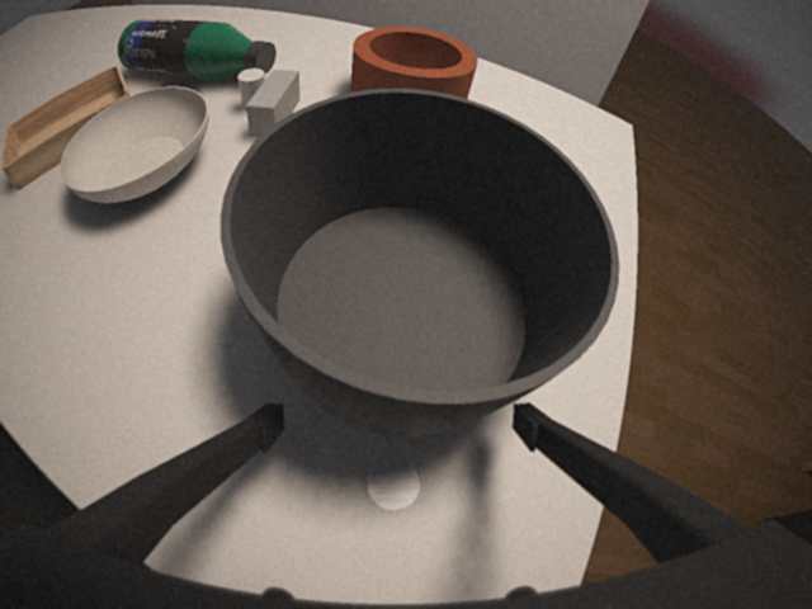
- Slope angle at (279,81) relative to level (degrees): 1
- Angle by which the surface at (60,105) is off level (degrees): 90
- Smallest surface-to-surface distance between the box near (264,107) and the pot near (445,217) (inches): 3.5
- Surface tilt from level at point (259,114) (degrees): 90
